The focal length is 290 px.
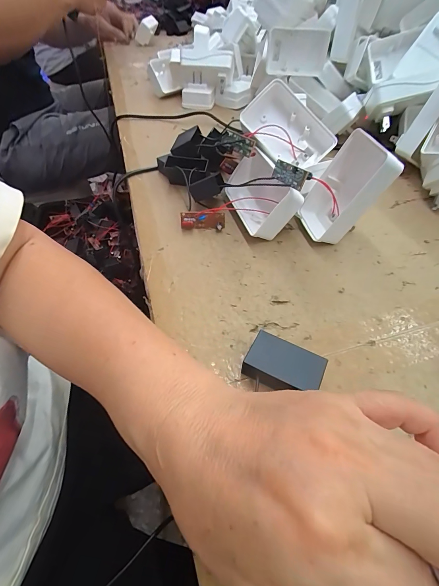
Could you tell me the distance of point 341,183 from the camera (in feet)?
0.93

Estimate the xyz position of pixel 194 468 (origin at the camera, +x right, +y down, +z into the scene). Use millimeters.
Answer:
(-10, 66, 112)

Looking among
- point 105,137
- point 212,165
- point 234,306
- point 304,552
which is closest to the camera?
point 304,552

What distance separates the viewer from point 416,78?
359mm

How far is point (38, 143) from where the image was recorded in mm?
813

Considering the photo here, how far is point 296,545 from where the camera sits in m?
0.08

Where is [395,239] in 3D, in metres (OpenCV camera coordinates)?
(0.177, -0.054, 0.293)

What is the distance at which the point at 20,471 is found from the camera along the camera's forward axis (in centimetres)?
24.1

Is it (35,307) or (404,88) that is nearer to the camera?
(35,307)

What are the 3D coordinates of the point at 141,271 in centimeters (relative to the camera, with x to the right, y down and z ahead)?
(-7.2, -2.0, 27.0)

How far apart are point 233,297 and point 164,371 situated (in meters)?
0.11

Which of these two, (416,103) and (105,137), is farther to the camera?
(105,137)

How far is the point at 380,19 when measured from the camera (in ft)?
1.40

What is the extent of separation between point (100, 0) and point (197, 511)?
0.92 m

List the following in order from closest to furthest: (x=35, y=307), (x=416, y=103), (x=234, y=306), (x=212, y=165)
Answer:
(x=35, y=307), (x=234, y=306), (x=212, y=165), (x=416, y=103)

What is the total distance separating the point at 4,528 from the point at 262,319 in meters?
0.26

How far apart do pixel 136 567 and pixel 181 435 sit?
27.2 centimetres

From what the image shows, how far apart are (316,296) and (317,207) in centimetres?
11.0

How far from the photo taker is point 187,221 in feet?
0.98

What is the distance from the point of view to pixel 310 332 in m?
0.22

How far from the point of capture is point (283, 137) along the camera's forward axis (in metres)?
0.30

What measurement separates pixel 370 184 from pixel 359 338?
0.13 metres

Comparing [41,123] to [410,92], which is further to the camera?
[41,123]
